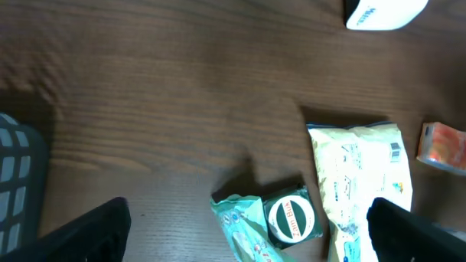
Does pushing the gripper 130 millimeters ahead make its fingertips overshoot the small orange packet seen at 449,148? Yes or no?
No
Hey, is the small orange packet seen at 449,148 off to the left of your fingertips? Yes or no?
No
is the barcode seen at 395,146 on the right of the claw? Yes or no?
Yes
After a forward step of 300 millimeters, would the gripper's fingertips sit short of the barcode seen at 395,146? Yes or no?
No
